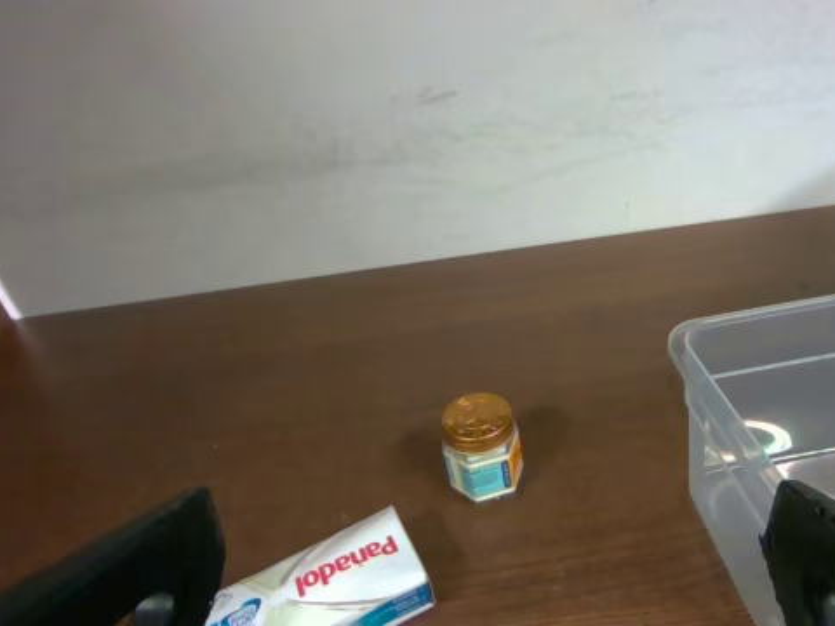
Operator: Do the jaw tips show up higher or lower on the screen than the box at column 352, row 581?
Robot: higher
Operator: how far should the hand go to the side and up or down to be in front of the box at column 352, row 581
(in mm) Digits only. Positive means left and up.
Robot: +66, -152
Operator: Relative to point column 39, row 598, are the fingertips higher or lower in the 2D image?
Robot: higher
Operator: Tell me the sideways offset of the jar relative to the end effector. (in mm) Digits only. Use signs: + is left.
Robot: +7
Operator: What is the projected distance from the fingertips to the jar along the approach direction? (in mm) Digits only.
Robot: 170
